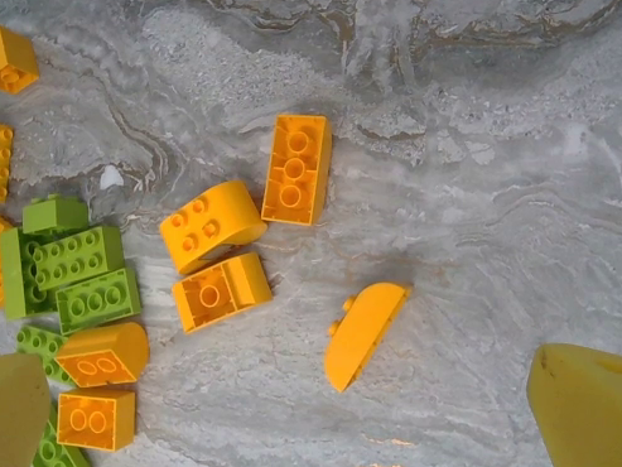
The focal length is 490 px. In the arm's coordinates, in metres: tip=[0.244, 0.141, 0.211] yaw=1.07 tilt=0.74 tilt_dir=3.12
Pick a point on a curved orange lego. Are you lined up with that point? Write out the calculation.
Curved orange lego: at (372, 311)
Spot straight below the gripper: (427, 313)
Error right in the image ≈ -0.023 m
Error up in the image ≈ 0.003 m
Image right, in the arm's axes = (cos(yaw), sin(yaw)) = (cos(1.07), sin(1.07)) = (0.480, 0.877)
Image up, in the arm's axes = (-sin(yaw), cos(yaw)) = (-0.877, 0.480)
Move = error right × image right + error up × image up = -0.023 × (0.480, 0.877) + 0.003 × (-0.877, 0.480) = (-0.014, -0.019) m
Goal = tip + move = (0.244, 0.141) + (-0.014, -0.019) = (0.230, 0.122) m
Distance to move = √((-0.014)² + (-0.019)²) = 0.024 m
Lined up (within 0.02 m)? 0.024 ≥ 0.02, so no
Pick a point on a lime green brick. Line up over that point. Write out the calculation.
Lime green brick: at (106, 298)
Spot straight below the gripper: (427, 313)
Error right in the image ≈ -0.212 m
Error up in the image ≈ 0.010 m
Image right, in the arm's axes = (cos(yaw), sin(yaw)) = (cos(1.07), sin(1.07)) = (0.480, 0.877)
Image up, in the arm's axes = (-sin(yaw), cos(yaw)) = (-0.877, 0.480)
Move = error right × image right + error up × image up = -0.212 × (0.480, 0.877) + 0.010 × (-0.877, 0.480) = (-0.111, -0.181) m
Goal = tip + move = (0.244, 0.141) + (-0.111, -0.181) = (0.133, -0.040) m
Distance to move = √((-0.111)² + (-0.181)²) = 0.212 m
Lined up already (within 0.02 m)? 0.212 ≥ 0.02, so no
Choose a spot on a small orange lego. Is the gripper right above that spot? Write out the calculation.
Small orange lego: at (221, 220)
Spot straight below the gripper: (427, 313)
Error right in the image ≈ -0.106 m
Error up in the image ≈ 0.055 m
Image right, in the arm's axes = (cos(yaw), sin(yaw)) = (cos(1.07), sin(1.07)) = (0.480, 0.877)
Image up, in the arm's axes = (-sin(yaw), cos(yaw)) = (-0.877, 0.480)
Move = error right × image right + error up × image up = -0.106 × (0.480, 0.877) + 0.055 × (-0.877, 0.480) = (-0.099, -0.067) m
Goal = tip + move = (0.244, 0.141) + (-0.099, -0.067) = (0.145, 0.074) m
Distance to move = √((-0.099)² + (-0.067)²) = 0.120 m
Lined up (within 0.02 m)? 0.120 ≥ 0.02, so no
